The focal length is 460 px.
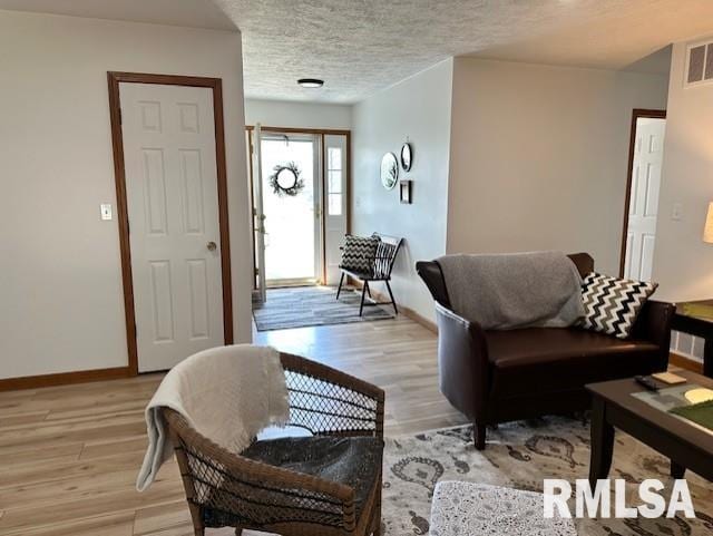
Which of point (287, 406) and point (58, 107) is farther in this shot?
point (58, 107)

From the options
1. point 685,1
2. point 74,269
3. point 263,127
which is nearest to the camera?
point 685,1

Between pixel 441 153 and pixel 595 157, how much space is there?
151 cm

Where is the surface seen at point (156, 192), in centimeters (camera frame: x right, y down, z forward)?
(-142, -54, 327)

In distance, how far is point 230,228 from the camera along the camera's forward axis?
11.3 feet

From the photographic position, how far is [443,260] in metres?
2.86

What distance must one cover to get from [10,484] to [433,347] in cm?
296

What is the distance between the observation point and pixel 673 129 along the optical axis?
11.3 feet

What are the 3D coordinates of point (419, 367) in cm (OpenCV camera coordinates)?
(49, 77, 357)

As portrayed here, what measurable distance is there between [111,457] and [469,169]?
131 inches

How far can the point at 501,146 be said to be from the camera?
4.08 meters

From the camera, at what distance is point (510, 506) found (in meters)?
1.98

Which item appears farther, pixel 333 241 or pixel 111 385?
pixel 333 241

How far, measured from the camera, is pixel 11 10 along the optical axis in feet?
9.37

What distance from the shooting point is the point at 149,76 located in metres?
3.13

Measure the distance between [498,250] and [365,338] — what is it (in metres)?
1.45

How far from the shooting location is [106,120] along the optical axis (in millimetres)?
3111

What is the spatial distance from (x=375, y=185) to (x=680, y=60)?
315 cm

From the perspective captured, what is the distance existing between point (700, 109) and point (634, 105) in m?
1.21

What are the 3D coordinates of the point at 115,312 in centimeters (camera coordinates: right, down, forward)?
(-172, 32, 329)

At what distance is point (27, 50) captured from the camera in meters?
2.92

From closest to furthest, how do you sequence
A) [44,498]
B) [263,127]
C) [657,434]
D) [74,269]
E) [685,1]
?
[657,434] → [44,498] → [685,1] → [74,269] → [263,127]
